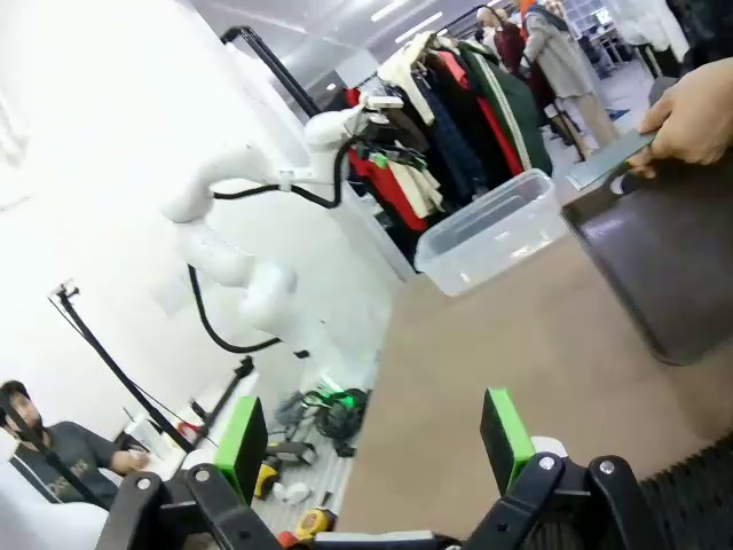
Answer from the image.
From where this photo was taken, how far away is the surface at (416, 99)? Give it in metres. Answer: 1.809 metres from the camera.
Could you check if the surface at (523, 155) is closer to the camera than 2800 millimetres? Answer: Yes.
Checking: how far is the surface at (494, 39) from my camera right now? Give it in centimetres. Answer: Somewhere near 318.9 centimetres.
